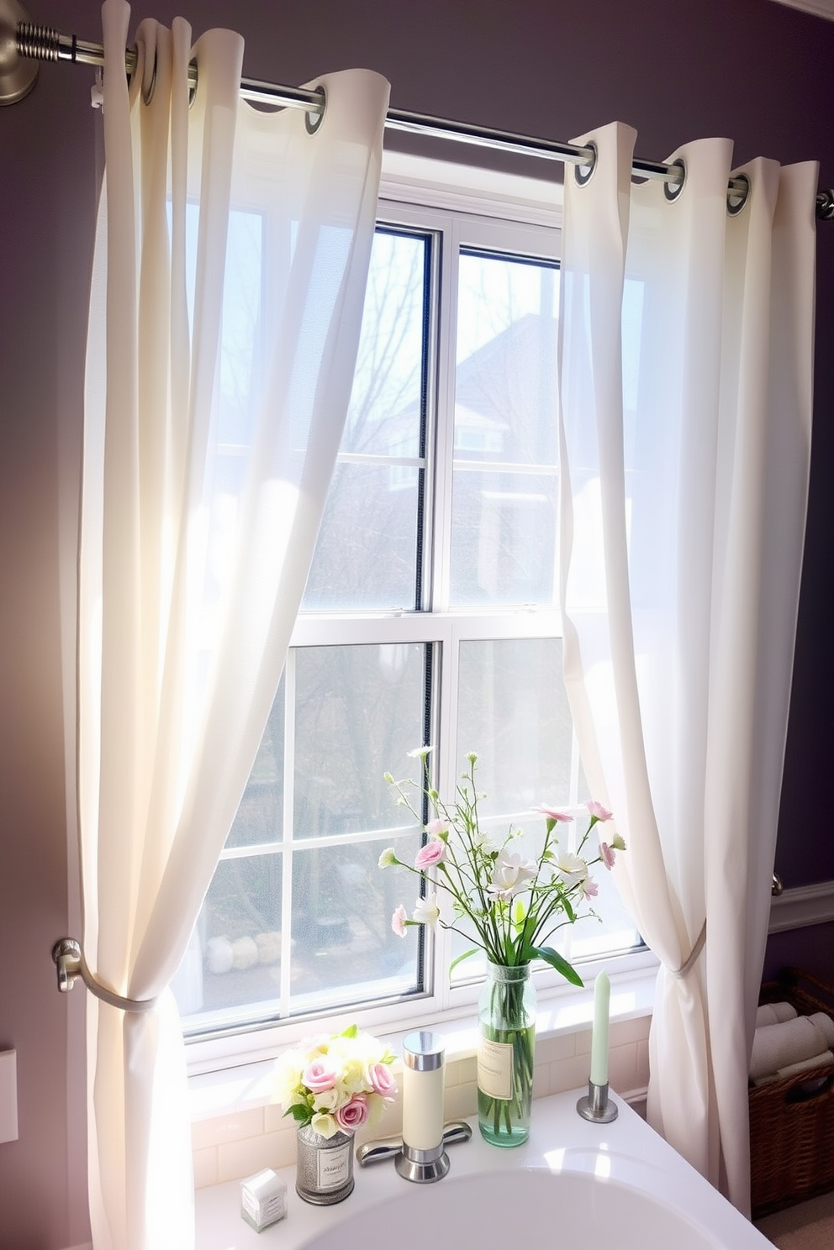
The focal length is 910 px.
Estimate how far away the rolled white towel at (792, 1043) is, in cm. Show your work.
Endpoints: (750, 1058), (833, 1031)
Physical size ≈ 16.5 cm
Size in pixels = √((833 − 750)² + (1058 − 1031)²) = 87 px
Distance from the camera = focal length × physical size ÷ size in pixels = 910 × 16.5 ÷ 87 = 172.6 cm
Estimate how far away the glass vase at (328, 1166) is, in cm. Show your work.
Endpoints: (308, 1128), (308, 1203)
Physical size ≈ 11.0 cm
Size in pixels = 1203 − 1128 = 75 px
Distance from the camera = focal length × physical size ÷ size in pixels = 910 × 11.0 ÷ 75 = 133.5 cm
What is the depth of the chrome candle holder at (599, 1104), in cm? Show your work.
Endpoints: (591, 1080), (591, 1122)
Physical size ≈ 7.1 cm
Size in pixels = 1122 − 1080 = 42 px
Distance from the camera = focal length × physical size ÷ size in pixels = 910 × 7.1 ÷ 42 = 153.8 cm
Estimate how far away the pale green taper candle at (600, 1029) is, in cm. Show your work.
Endpoints: (601, 971), (598, 1085)
Physical size ≈ 18.8 cm
Size in pixels = √((601 − 598)² + (1085 − 971)²) = 114 px
Distance from the camera = focal length × physical size ÷ size in pixels = 910 × 18.8 ÷ 114 = 150.1 cm
